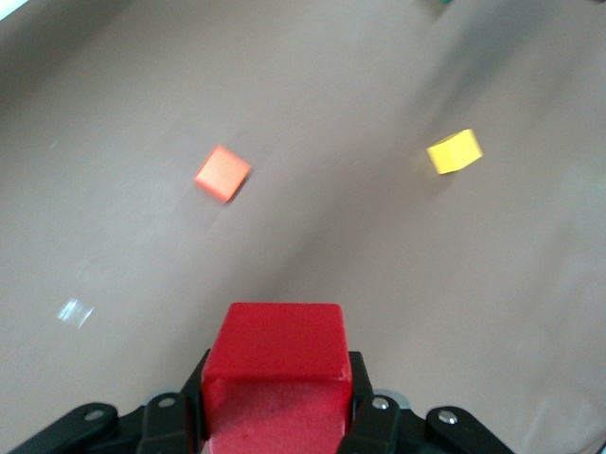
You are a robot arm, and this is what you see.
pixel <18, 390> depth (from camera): 421 millimetres
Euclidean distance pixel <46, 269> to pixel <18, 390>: 141 millimetres
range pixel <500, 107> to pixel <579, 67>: 226 millimetres
